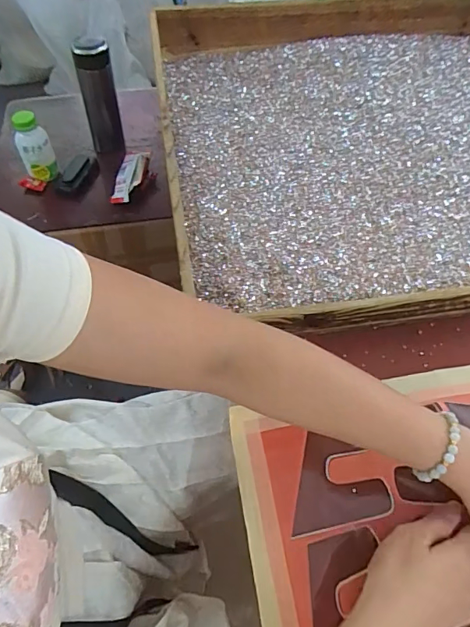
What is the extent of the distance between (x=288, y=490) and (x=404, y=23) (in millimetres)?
838

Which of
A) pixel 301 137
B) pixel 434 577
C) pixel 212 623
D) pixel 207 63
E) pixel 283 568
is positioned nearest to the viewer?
pixel 434 577

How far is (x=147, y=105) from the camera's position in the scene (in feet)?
3.273

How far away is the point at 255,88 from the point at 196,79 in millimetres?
101

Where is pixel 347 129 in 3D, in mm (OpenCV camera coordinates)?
(172, -283, 684)

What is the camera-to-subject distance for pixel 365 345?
51.4cm

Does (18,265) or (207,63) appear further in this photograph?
(207,63)

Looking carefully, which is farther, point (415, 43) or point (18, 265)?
point (415, 43)

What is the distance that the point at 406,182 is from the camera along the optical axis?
62.3 cm

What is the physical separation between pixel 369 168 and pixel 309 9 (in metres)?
0.347

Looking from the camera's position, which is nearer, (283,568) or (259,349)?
(259,349)

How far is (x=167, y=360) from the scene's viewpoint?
0.326 meters

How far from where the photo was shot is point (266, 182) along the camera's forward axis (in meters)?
0.609

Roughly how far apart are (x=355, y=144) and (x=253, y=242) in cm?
25.4

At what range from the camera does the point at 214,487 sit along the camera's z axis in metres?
0.561

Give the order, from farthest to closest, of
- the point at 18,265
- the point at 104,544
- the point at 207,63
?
the point at 207,63
the point at 104,544
the point at 18,265

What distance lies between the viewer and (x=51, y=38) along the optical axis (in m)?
1.602

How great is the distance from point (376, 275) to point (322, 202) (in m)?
0.137

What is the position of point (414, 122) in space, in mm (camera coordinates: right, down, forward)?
(276, -294, 691)

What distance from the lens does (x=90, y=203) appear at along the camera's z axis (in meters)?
0.834

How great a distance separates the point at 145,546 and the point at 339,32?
0.883 m

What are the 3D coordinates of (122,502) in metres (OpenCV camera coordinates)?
(-0.125, 0.210, 0.500)

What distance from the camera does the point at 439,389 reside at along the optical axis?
18.69 inches
